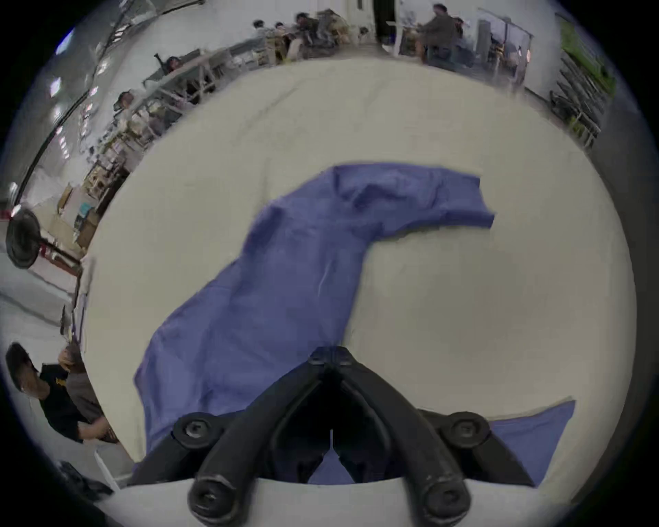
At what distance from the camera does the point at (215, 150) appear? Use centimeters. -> 31.1 centimeters
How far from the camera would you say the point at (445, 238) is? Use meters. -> 0.178 meters
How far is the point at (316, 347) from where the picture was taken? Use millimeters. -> 180 millimeters
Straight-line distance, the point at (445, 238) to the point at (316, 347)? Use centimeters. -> 17.1 centimeters
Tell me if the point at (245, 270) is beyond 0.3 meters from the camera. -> No
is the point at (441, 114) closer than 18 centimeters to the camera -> No
